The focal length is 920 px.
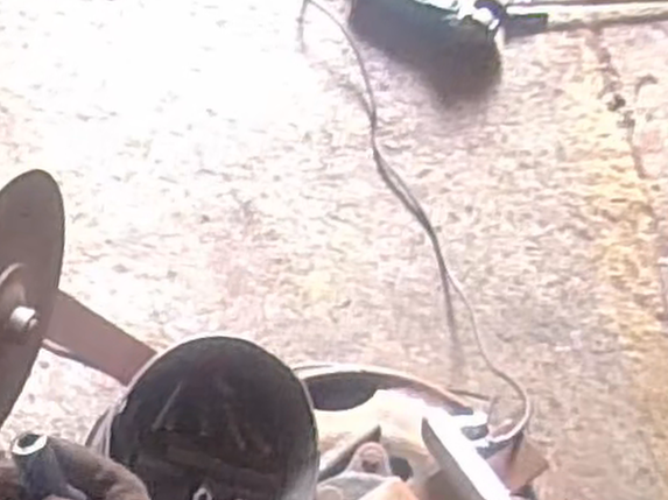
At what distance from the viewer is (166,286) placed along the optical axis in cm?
152.8

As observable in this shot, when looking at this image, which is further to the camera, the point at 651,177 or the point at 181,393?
the point at 651,177

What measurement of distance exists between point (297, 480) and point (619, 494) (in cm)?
67.3

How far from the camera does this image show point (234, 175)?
160.1cm

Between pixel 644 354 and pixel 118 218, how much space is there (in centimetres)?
91.6

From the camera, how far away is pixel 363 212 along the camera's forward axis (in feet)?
5.249

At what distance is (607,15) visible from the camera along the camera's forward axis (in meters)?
1.836

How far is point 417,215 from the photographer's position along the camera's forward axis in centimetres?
161.3

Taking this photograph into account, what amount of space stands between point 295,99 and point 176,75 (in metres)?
0.224

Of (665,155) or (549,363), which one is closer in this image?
(549,363)

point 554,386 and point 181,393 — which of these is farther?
point 554,386

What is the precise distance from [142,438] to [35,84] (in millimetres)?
859

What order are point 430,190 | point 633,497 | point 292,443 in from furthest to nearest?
point 430,190
point 633,497
point 292,443

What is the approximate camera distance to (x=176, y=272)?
1.538 meters

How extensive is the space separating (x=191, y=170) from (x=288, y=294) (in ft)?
0.927

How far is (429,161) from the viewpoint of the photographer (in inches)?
64.99

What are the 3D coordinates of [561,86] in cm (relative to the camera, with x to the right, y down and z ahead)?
(41.9, -30.2, 175.9)

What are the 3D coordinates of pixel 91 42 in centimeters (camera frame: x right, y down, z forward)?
(-45.3, -38.7, 170.1)

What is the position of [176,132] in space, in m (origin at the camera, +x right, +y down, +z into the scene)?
(-0.281, -0.209, 1.628)

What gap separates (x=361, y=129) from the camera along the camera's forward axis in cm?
166.9

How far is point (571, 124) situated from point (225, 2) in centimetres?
68.5

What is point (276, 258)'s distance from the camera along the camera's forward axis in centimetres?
155.1

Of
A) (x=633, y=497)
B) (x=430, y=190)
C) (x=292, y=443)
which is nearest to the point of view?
(x=292, y=443)
